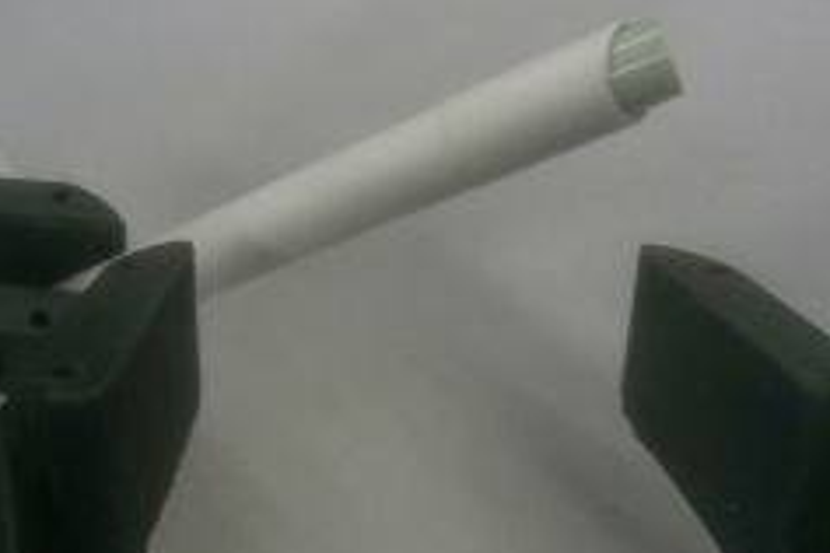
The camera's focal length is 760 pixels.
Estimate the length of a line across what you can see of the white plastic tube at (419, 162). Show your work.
Real size ~ 1.2 cm
Opposite edges: (404, 122), (435, 200)
Apparent size = sqrt((435 - 404)**2 + (200 - 122)**2) = 84 px
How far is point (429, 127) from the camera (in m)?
0.106
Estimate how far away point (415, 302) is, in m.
0.170
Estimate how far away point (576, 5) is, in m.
0.204
